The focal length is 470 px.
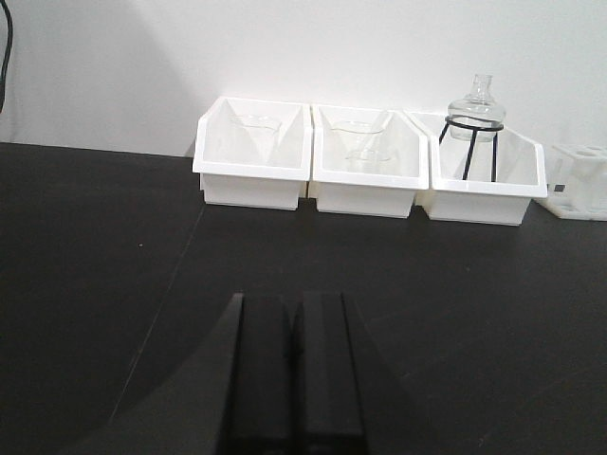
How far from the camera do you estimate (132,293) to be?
43.9cm

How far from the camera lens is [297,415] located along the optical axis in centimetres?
7.7

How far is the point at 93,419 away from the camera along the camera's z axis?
1.006ft

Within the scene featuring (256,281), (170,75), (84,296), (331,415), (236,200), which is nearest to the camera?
(331,415)

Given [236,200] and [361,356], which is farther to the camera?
[236,200]

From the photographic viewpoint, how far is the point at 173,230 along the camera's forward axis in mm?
563

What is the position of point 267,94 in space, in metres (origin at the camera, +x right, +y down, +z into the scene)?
(-0.042, -0.193, 0.794)

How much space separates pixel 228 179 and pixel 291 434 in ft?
1.829

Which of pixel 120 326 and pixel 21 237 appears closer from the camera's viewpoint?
pixel 120 326

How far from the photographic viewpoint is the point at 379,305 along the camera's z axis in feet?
1.491

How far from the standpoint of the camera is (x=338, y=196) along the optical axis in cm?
63.6

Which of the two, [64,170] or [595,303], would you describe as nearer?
[595,303]

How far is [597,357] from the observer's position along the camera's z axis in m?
0.407

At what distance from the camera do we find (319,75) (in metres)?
0.781

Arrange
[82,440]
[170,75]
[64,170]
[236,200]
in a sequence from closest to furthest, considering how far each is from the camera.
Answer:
[82,440] → [236,200] → [64,170] → [170,75]

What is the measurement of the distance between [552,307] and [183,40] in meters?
0.635

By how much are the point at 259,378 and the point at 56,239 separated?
1.652 ft

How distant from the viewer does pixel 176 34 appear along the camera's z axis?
74.9cm

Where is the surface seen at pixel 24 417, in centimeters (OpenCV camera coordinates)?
(-17.2, 13.5, 30.3)

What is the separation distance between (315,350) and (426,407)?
0.954ft

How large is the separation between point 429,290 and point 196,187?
37.1 centimetres

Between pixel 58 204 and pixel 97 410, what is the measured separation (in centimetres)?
36.7

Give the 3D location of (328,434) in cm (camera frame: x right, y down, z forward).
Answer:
(0.5, 3.4, 7.1)
